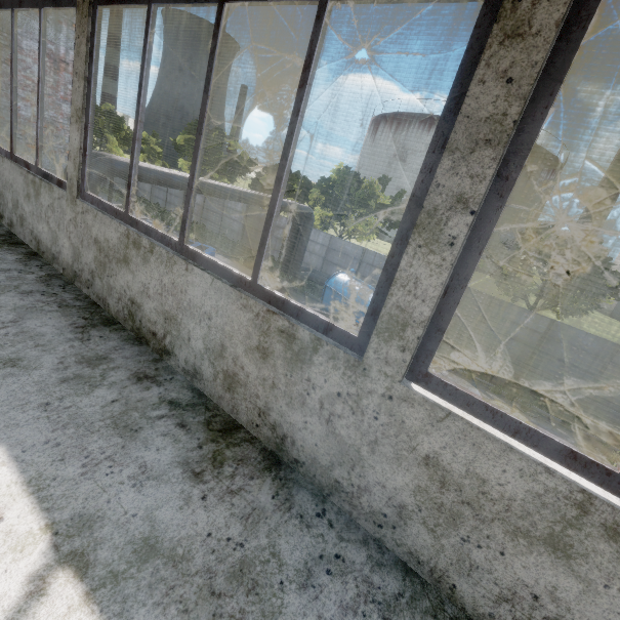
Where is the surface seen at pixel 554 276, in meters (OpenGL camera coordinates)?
(15.72, 2.17, -20.83)

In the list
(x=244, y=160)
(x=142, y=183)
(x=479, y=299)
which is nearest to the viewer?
(x=479, y=299)

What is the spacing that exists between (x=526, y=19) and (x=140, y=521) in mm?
2367

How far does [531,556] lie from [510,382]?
19.3 m

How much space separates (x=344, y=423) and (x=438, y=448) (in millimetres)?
451

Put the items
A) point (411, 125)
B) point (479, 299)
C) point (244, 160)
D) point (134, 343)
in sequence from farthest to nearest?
1. point (411, 125)
2. point (244, 160)
3. point (479, 299)
4. point (134, 343)

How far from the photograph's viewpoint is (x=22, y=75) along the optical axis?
9.14 m

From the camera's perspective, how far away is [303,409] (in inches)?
70.8

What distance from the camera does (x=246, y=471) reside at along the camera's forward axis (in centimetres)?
178

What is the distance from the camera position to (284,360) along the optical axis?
1.83m

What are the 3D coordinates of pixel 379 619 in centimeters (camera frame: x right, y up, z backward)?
(28, -123, -132)

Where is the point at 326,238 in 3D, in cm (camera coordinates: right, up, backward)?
(123, 536, -2440)

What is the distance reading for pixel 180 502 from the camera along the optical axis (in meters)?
1.53

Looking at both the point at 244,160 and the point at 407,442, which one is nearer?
the point at 407,442

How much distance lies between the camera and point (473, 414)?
4.41 feet

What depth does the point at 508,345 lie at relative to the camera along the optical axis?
1865 centimetres

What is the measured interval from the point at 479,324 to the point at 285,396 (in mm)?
20277

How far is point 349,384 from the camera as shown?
162cm

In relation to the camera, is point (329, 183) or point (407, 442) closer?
point (407, 442)

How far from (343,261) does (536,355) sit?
13025 millimetres

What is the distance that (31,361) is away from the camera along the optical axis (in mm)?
2075

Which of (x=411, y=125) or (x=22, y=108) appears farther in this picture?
(x=411, y=125)

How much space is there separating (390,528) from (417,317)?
1041 millimetres
